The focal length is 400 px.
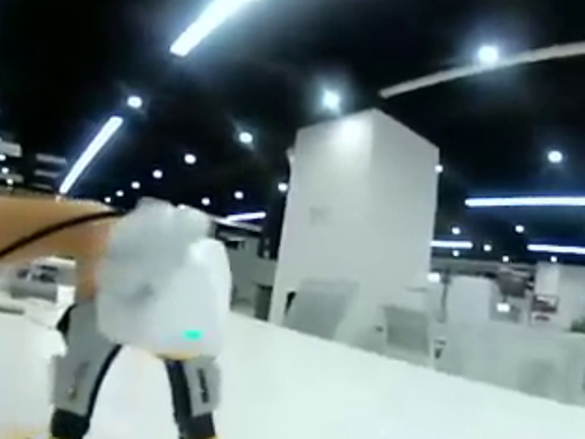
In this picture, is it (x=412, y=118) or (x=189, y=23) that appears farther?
(x=412, y=118)

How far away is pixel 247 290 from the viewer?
437.0 centimetres

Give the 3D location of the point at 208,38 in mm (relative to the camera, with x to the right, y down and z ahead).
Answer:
(-600, -1411, 2764)

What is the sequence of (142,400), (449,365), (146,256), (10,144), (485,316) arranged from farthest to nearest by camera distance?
(10,144)
(485,316)
(449,365)
(142,400)
(146,256)

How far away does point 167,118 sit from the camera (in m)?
3.98

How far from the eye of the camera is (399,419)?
1.814 feet

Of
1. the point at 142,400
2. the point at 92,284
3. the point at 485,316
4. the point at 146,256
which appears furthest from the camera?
the point at 485,316

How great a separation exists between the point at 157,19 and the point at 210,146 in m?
2.15

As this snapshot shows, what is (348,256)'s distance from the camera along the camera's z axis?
287.7cm

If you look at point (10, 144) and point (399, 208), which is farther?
point (10, 144)

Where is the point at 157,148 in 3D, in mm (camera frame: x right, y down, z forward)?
(-1657, -920, 4702)

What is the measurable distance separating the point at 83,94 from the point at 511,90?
156.02 inches

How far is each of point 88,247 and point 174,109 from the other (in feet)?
12.65

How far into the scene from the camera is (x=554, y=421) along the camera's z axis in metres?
0.59

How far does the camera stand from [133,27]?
2.60m

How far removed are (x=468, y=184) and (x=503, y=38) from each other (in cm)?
253.9

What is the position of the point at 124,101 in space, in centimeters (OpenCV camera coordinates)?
(-165.9, -124.0, 363.2)

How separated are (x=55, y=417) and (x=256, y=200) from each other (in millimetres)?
4807

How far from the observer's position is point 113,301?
18.2cm

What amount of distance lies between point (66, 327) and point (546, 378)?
121.1cm

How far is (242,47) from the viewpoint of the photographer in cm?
285.6

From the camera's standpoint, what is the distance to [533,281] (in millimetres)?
5228

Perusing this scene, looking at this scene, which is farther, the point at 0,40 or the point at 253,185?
the point at 253,185
